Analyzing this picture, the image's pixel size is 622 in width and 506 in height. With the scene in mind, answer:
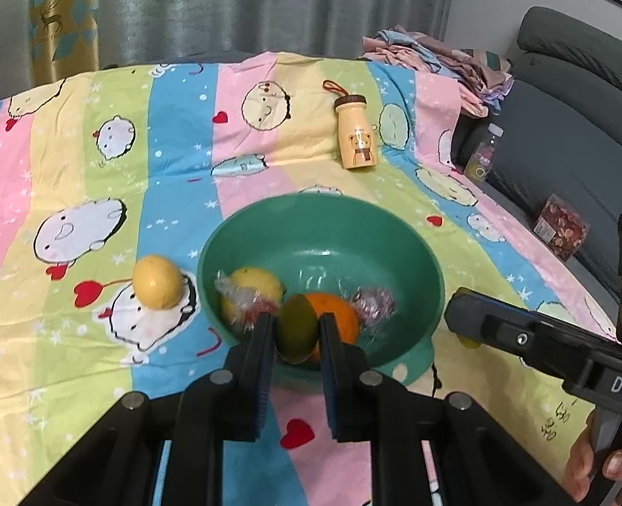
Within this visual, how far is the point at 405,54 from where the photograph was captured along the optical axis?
0.599 m

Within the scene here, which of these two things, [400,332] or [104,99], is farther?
[104,99]

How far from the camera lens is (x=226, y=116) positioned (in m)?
0.455

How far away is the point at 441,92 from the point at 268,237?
0.583 meters

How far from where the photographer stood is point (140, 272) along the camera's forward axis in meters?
0.249

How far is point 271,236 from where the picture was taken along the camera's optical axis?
1.017ft

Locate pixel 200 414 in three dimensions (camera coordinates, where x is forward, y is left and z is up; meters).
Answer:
(0.062, 0.028, -0.041)

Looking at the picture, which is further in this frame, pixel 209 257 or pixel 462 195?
pixel 462 195

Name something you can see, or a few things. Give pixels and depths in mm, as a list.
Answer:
- green bowl [394,232]: 293 mm
- green mango [296,335]: 112 mm

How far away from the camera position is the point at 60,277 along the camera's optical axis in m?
0.265

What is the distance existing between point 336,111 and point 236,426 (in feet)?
1.863

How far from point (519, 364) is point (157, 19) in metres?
1.089

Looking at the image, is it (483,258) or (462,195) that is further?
(462,195)

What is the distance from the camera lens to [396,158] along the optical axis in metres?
0.620

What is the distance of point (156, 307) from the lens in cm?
25.5

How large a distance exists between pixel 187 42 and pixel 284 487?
3.301 feet

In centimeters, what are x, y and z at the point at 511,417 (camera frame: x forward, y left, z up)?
(20.4, -19.9, -16.3)

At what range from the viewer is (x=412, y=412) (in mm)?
64
